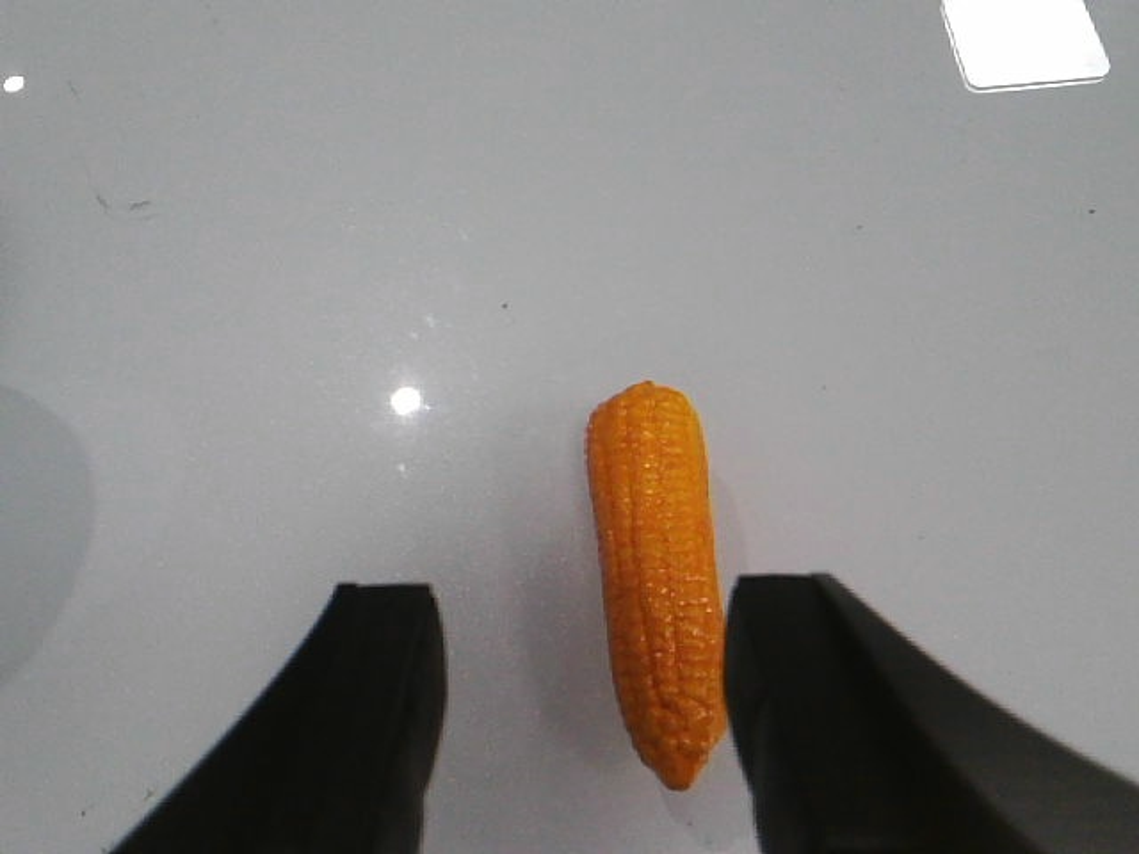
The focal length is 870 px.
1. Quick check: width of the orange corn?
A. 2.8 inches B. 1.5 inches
B
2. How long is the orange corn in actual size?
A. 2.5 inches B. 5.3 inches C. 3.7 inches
B
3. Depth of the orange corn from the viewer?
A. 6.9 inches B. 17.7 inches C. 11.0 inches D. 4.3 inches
C
